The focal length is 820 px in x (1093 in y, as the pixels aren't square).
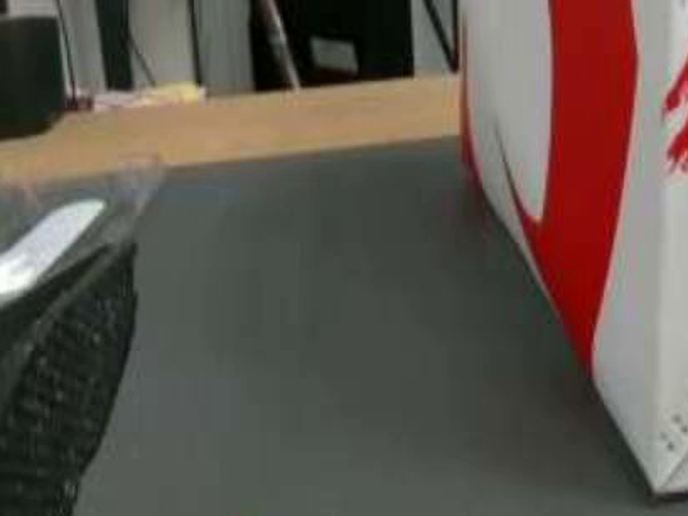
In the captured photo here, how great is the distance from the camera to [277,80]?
277.9cm

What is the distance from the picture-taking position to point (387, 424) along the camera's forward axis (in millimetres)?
282

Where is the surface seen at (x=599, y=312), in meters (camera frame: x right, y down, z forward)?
(0.077, 0.012, 0.241)

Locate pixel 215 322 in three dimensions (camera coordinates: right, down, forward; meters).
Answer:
(-0.056, 0.021, 0.367)

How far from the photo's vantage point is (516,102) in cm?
30.2

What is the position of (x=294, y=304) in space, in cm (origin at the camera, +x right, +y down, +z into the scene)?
(-2.1, 1.6, 37.5)

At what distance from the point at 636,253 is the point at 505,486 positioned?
66mm

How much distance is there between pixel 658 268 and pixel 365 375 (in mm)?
133

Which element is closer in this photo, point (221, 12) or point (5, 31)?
point (5, 31)

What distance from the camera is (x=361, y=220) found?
1.526 feet

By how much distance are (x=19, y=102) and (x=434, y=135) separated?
0.381m

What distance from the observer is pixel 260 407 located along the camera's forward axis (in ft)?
0.993

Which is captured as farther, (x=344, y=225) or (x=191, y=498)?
(x=344, y=225)

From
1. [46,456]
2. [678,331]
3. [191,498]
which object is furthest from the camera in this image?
[191,498]

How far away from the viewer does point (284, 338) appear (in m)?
0.349

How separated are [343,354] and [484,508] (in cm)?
10.4

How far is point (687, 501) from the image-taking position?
22.1 centimetres

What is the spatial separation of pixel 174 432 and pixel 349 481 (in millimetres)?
72

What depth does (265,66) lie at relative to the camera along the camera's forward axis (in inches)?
110.17

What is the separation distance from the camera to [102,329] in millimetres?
112

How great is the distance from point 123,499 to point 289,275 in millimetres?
157

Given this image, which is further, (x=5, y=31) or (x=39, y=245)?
(x=5, y=31)

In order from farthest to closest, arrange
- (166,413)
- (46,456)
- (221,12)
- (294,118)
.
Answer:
1. (221,12)
2. (294,118)
3. (166,413)
4. (46,456)
